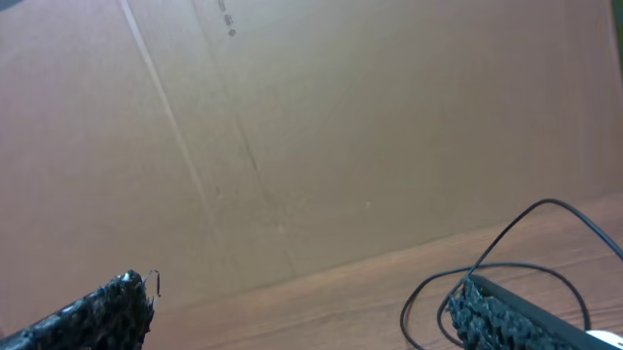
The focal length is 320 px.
Between the spot at (123,332) and the spot at (534,175), the one closer to the camera is the spot at (123,332).
The depth of the spot at (472,331) is 8.8 cm.
From the viewpoint of this photo, the spot at (48,123) is 69.7 cm away.
The scene depth at the spot at (115,89) is 66.0 cm.
The spot at (534,175) and the spot at (472,331) are 62.6 cm apart.
The range from the camera to the spot at (331,28) is 58.1 cm.
